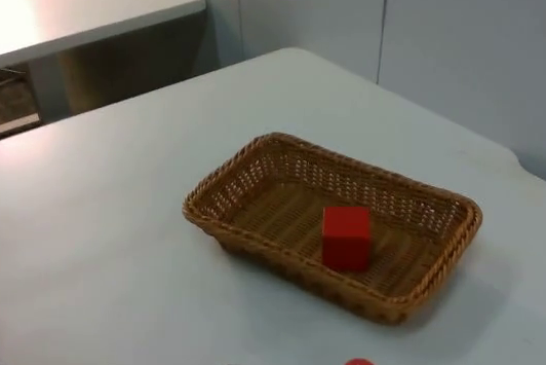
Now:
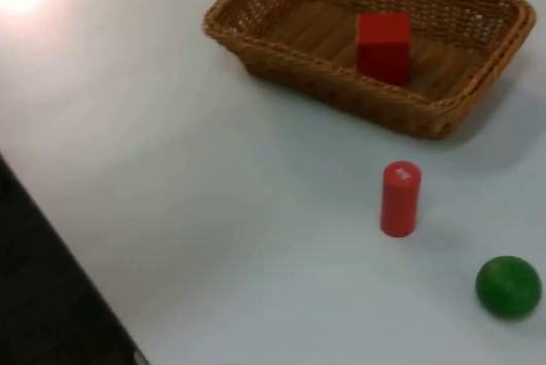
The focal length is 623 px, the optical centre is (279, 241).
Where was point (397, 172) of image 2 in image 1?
out of view
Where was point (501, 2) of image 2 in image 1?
[451, 201]
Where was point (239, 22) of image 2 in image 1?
[217, 203]
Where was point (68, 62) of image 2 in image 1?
[55, 231]
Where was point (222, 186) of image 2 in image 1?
out of view
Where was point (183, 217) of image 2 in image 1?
out of view
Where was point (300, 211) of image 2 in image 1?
out of view
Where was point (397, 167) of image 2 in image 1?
[355, 364]
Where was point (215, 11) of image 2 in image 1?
[195, 197]
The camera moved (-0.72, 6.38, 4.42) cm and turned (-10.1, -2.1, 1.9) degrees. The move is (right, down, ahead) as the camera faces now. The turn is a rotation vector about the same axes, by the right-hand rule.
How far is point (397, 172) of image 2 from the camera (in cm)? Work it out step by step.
Same point in image 1: out of view, so can't triangulate
Estimated depth ≈ 47.0 cm
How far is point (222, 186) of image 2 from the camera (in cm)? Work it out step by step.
Same point in image 1: out of view, so can't triangulate
Estimated depth ≈ 56.1 cm
